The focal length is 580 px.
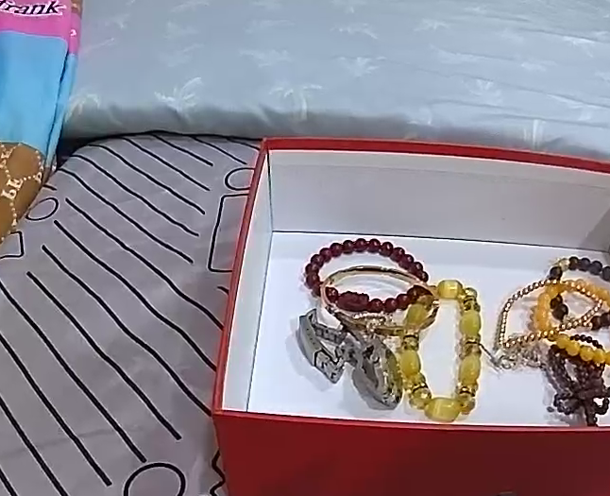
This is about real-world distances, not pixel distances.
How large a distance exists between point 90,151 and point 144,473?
0.292 metres

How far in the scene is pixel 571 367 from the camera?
0.267 meters

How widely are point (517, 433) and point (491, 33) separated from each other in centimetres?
51.1

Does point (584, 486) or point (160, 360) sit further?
point (160, 360)

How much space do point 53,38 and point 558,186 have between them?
1.441ft

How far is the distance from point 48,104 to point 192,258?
0.209 meters

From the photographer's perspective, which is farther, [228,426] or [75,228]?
[75,228]

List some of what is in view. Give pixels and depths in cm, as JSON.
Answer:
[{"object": "red box", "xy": [485, 467], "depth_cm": 18.9}, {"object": "silver watch", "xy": [345, 355], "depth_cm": 27.4}, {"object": "light blue pillow", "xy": [448, 37], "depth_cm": 55.2}]

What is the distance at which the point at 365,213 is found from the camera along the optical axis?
1.130ft

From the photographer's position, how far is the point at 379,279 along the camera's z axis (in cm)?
32.3

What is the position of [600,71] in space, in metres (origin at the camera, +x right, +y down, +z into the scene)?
(0.302, -0.190, 0.525)

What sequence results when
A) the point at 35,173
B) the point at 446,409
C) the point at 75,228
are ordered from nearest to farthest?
the point at 446,409 < the point at 75,228 < the point at 35,173

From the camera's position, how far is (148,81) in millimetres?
452

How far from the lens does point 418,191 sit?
13.13 inches

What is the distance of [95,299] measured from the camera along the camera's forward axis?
0.307 meters

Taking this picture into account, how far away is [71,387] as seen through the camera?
0.260 meters

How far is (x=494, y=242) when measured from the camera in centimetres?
35.2

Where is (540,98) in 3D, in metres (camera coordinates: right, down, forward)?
(0.197, -0.130, 0.451)
